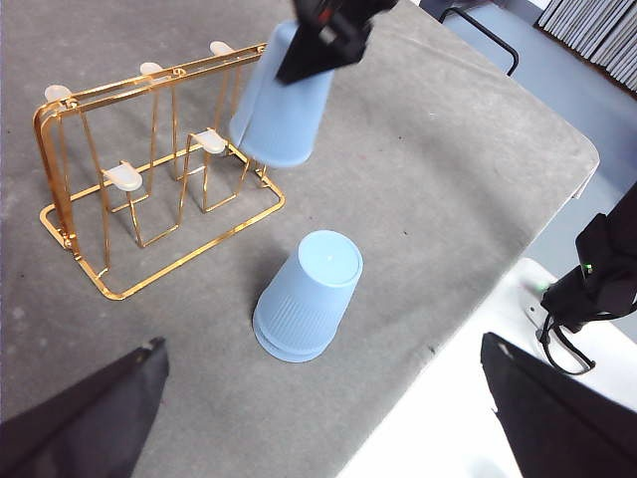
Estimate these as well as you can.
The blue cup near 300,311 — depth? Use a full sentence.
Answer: The camera depth at the blue cup near 300,311 is 38.4 centimetres.
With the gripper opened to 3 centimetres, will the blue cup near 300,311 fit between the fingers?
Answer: No.
